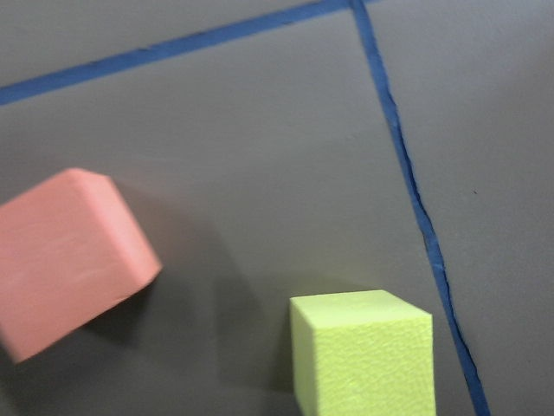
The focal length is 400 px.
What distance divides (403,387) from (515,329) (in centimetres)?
12.7

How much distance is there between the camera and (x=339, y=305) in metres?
0.222

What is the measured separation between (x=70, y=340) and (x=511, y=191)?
28.8cm

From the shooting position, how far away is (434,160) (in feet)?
0.848

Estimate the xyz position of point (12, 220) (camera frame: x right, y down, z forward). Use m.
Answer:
(-0.111, 0.004, 0.168)

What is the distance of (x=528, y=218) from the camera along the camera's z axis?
0.884ft

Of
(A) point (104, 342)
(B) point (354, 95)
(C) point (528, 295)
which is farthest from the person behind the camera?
(C) point (528, 295)

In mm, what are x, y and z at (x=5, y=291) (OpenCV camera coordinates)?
(-113, 34, 167)

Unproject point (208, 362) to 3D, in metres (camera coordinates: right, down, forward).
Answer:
(-0.041, 0.090, 0.238)

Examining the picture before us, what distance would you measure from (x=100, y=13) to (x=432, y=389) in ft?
0.869

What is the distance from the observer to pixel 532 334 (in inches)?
10.67

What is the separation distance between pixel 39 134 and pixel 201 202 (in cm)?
9.6

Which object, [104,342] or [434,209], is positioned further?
[434,209]

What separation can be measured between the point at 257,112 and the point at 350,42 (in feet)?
0.240

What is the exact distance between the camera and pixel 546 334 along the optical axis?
273mm

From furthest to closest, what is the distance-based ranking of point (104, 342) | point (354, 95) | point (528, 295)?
point (528, 295)
point (354, 95)
point (104, 342)

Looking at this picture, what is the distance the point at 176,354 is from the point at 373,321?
11.8 centimetres

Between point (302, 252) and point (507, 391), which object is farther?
point (507, 391)

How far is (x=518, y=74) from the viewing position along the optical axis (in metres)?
0.267

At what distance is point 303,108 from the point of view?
0.245m

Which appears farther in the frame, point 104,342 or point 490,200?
point 490,200

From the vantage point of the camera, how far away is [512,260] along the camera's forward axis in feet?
0.879

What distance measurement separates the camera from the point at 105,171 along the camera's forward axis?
22.8 cm
